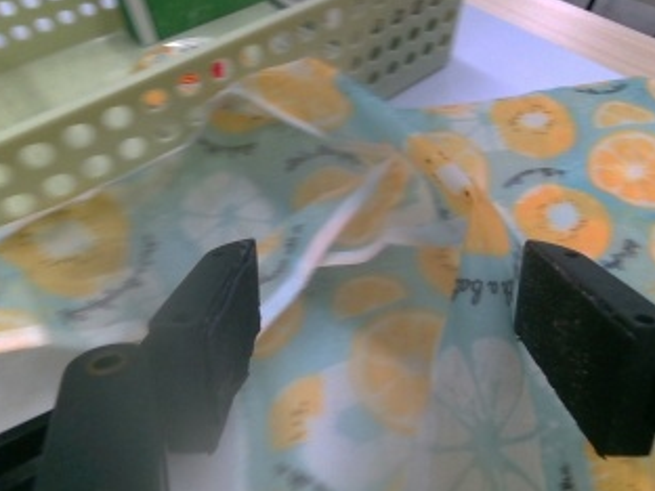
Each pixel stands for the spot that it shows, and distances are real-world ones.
The spot at pixel (569, 313) is how far from the spot at pixel (215, 49)? Say it as you would aloud.
Sixteen centimetres

Answer this for the image: the spot at pixel (569, 313) closer to the camera than the spot at pixel (215, 49)? Write 1 for yes and 0 for no.
1

Which one is deeper in the image, the spot at pixel (221, 76) or the spot at pixel (425, 24)?
The spot at pixel (425, 24)

